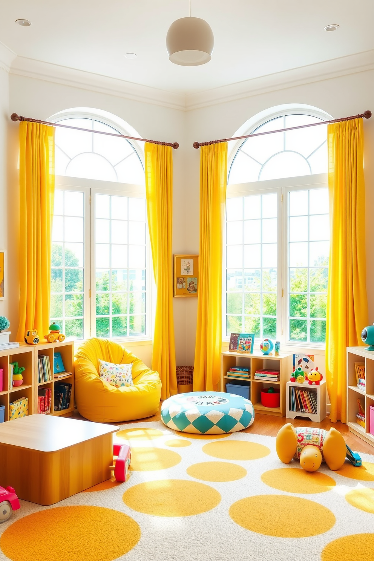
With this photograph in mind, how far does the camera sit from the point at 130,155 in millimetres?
5410

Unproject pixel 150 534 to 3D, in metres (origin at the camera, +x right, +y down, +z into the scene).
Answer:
(-0.19, 1.29, 2.39)

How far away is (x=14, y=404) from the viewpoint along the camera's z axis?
12.8 feet

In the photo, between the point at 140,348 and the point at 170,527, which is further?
the point at 140,348

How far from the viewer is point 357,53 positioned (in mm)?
4328

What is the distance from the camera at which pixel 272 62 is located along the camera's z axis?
15.0ft

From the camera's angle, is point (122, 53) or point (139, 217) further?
point (139, 217)

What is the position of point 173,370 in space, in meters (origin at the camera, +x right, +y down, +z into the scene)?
(-0.15, 1.01, 5.25)

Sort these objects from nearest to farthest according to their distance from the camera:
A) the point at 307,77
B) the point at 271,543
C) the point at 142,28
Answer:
the point at 271,543 → the point at 142,28 → the point at 307,77

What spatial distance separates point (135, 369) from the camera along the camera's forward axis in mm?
4887

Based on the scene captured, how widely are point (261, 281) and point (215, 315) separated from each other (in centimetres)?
64

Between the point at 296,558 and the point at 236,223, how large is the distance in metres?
3.76

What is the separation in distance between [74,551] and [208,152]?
4191 mm

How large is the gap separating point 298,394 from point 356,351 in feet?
2.54

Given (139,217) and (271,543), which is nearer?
(271,543)

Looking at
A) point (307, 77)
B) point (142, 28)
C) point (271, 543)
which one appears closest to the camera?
point (271, 543)

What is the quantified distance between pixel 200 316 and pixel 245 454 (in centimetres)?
197

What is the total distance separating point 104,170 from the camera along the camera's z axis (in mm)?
5211

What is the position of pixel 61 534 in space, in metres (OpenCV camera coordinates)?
(-0.64, 1.30, 2.39)

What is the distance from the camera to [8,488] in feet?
8.79

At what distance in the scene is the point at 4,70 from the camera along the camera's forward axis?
4.36 meters

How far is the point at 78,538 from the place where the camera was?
7.74ft

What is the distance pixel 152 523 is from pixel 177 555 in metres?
0.31
